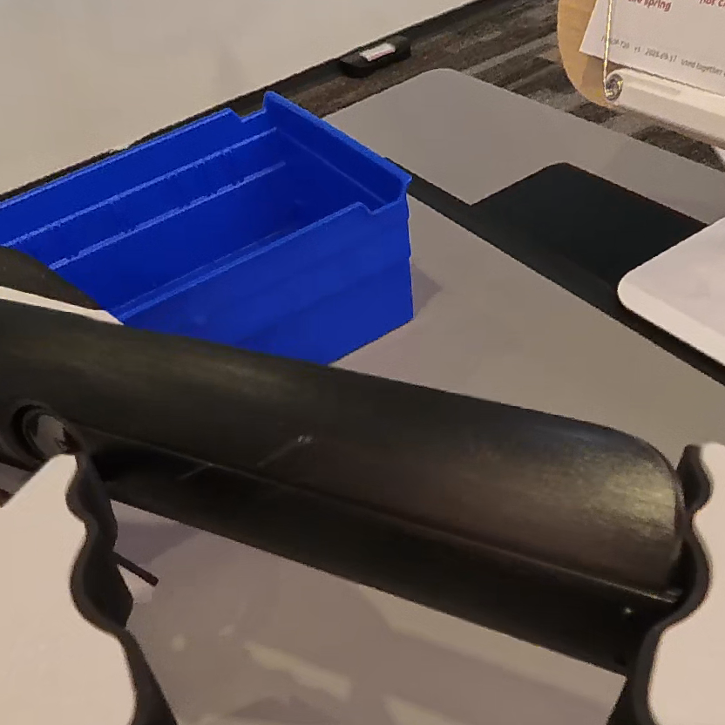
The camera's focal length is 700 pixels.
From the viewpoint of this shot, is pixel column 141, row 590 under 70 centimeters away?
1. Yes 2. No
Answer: 1.
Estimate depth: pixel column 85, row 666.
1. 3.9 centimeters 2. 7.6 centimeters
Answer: 2.
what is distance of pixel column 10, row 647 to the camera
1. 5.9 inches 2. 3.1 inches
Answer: 2.
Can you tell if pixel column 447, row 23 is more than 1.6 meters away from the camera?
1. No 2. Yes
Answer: 2.
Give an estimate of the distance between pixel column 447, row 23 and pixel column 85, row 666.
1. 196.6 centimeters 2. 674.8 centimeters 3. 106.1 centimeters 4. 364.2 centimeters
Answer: 4.
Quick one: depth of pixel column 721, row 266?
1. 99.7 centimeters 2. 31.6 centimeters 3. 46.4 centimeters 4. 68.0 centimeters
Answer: 3.
